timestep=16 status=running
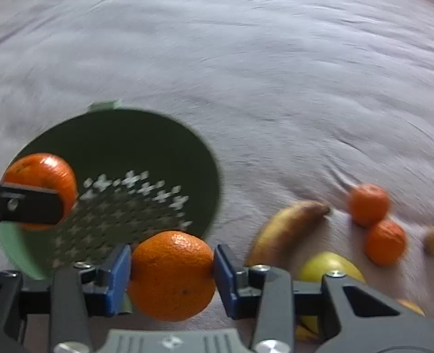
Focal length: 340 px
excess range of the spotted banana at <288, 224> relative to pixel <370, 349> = 25.3 cm
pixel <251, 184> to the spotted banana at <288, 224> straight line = 8.1 cm
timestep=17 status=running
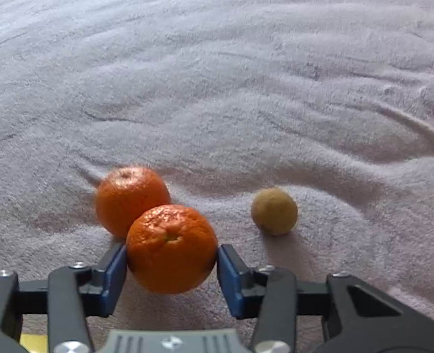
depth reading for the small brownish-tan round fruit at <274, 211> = 19.3 cm
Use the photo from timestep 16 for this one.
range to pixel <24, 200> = 13.9 cm
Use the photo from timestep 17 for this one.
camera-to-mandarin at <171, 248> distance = 12.2 cm
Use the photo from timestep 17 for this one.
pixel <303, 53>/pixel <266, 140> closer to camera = Pixel <266, 140>
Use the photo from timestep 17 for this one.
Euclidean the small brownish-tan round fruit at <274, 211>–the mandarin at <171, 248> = 8.6 cm
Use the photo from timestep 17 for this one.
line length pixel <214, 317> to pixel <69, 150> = 18.3 cm
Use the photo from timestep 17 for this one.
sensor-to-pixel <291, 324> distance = 7.0 cm
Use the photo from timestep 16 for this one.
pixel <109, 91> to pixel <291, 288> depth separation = 39.8 cm
